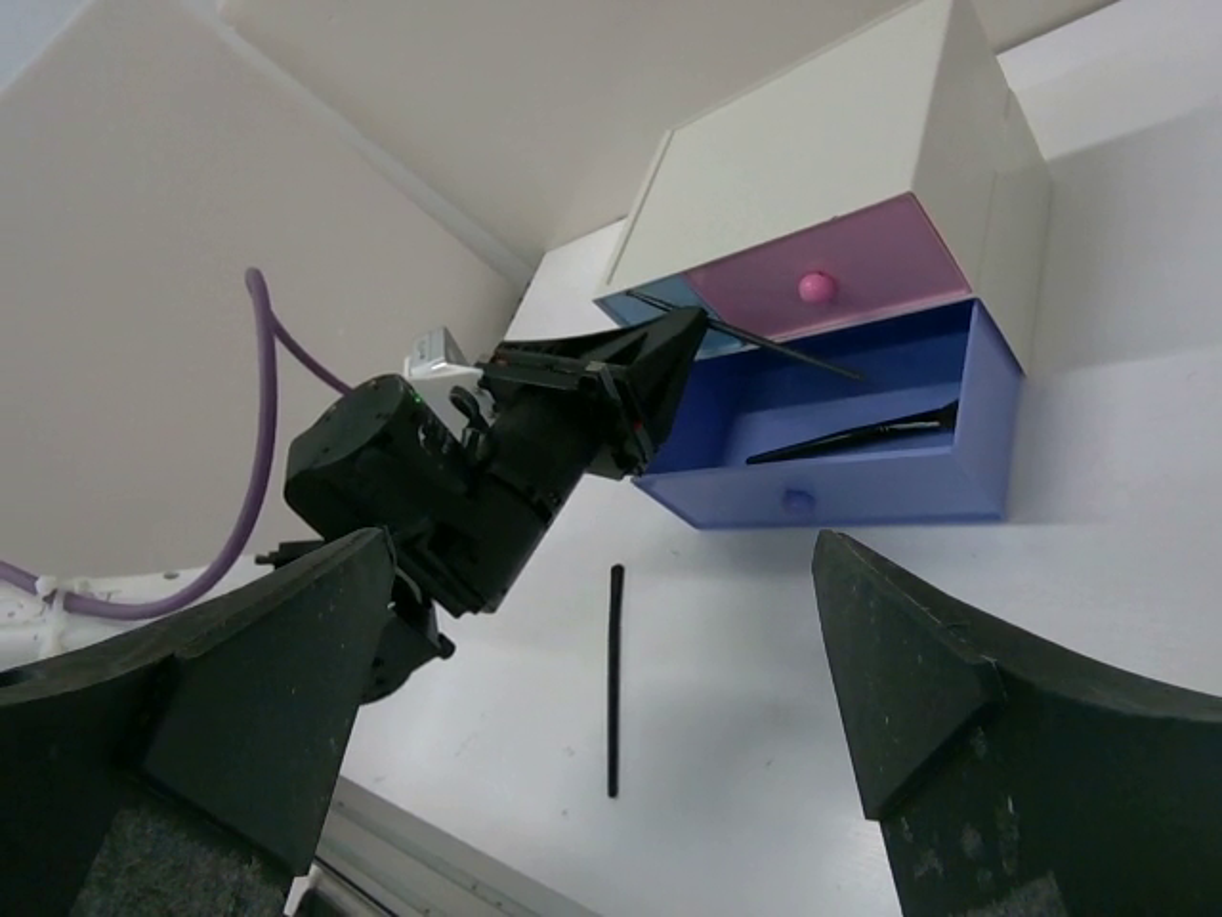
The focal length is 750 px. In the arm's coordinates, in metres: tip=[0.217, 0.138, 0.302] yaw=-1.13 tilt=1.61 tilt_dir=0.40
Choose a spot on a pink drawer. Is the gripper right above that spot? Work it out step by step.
Pink drawer: pixel (888, 255)
Going straight down, the gripper lands at: (1083, 863)
Gap right in the picture: about 0.044 m (measured parallel to the ground, though from here the point appears left of the landing spot)
Gap up in the picture: about 0.252 m
Picture right, in the arm's axes = (cos(yaw), sin(yaw)) = (cos(-1.13), sin(-1.13)) = (0.427, -0.904)
Picture up, in the arm's axes = (-sin(yaw), cos(yaw)) = (0.904, 0.427)
Move = gap right * picture right + gap up * picture up = 0.044 * (0.427, -0.904) + 0.252 * (0.904, 0.427) = (0.247, 0.068) m
Target = tip + move = (0.217, 0.138) + (0.247, 0.068) = (0.464, 0.206) m
Distance to move = sqrt(0.247^2 + 0.068^2) = 0.256 m
Lined up (within 0.02 m)? 0.256 >= 0.02, so no
